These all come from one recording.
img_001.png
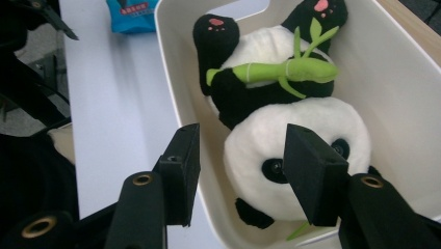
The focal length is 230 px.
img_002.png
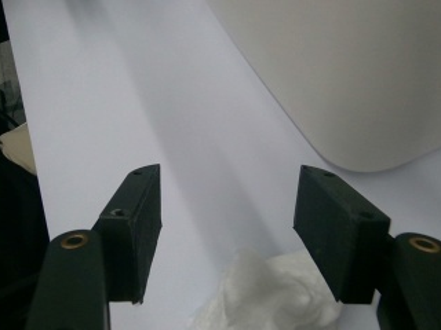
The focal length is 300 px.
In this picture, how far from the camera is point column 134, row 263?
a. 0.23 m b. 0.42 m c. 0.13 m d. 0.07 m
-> d. 0.07 m
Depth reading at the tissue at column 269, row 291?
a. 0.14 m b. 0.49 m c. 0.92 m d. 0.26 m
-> a. 0.14 m
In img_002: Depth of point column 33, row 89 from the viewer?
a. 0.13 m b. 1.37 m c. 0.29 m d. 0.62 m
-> c. 0.29 m
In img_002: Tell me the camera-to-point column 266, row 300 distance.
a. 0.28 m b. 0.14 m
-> b. 0.14 m
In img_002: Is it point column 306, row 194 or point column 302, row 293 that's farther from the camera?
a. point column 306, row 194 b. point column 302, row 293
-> b. point column 302, row 293
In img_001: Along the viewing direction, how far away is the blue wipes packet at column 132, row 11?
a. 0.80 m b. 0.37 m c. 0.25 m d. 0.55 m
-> b. 0.37 m
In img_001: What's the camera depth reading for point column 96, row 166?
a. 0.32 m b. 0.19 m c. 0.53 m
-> a. 0.32 m
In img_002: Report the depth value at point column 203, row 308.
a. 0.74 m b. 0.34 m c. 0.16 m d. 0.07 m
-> c. 0.16 m
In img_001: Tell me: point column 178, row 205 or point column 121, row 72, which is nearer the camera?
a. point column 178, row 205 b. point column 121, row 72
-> a. point column 178, row 205
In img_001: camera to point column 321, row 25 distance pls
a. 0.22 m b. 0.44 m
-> a. 0.22 m
